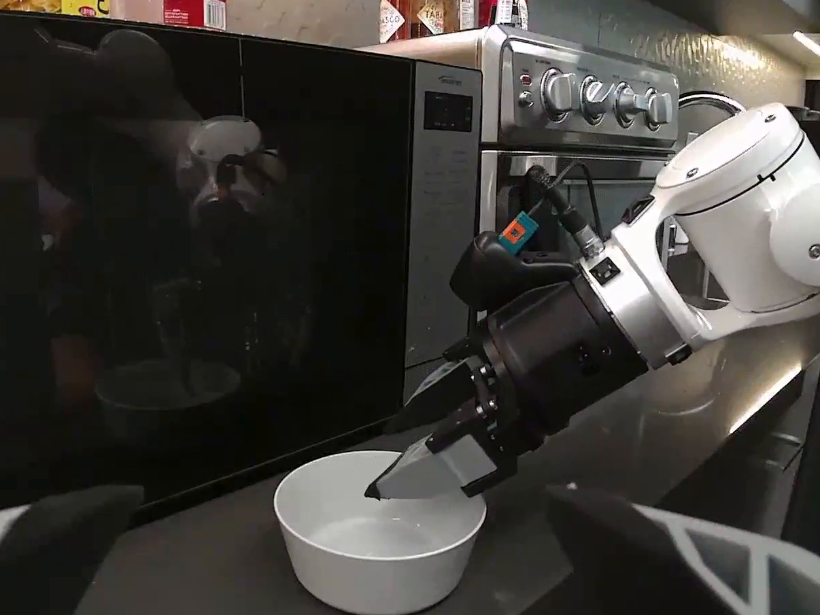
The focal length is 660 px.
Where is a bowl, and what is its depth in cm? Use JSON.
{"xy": [370, 561], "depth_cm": 32.1}
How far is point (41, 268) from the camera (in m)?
0.34
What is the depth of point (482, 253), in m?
0.36
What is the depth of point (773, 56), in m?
2.24
